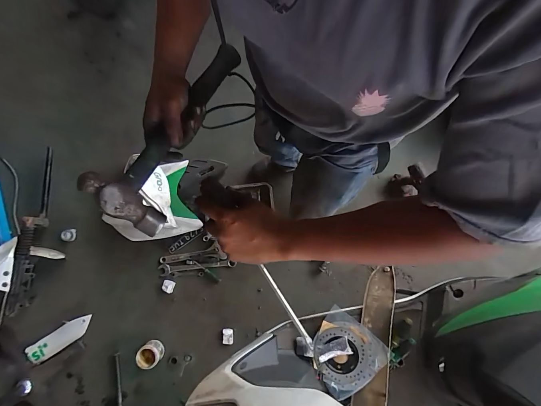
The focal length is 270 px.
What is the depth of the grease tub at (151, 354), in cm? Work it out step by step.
Edge pixels: (161, 342), (137, 366)
True size parallel to the image plane ≈ 16.6 cm
Size in pixels = √((161 − 137)² + (366 − 342)²) = 34 px
Depth = focal length × true size ÷ size in pixels = 270 × 16.6 ÷ 34 = 131.8 cm
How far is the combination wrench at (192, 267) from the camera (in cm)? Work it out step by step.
Edge pixels: (161, 271), (235, 263)
True size parallel to the image plane ≈ 38.2 cm
Size in pixels = √((235 − 161)² + (271 − 263)²) = 74 px
Depth = focal length × true size ÷ size in pixels = 270 × 38.2 ÷ 74 = 139.4 cm
